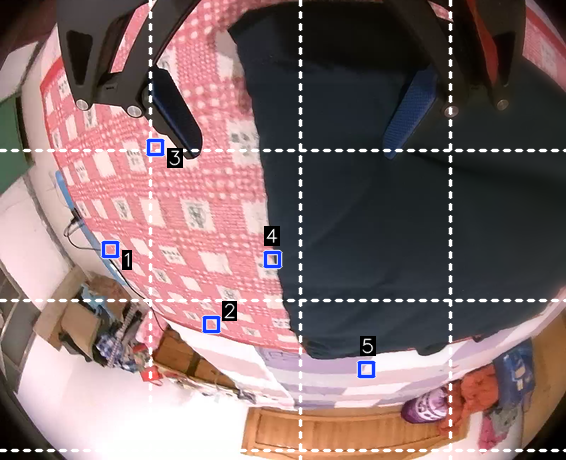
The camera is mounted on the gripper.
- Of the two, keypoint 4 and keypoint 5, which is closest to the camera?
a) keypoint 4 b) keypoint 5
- a
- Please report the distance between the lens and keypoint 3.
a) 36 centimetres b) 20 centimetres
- b
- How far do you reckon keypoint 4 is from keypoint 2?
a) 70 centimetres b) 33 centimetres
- b
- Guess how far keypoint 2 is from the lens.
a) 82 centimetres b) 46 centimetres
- b
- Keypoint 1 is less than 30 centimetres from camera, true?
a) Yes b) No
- b
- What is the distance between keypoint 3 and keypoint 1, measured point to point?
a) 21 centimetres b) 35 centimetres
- b
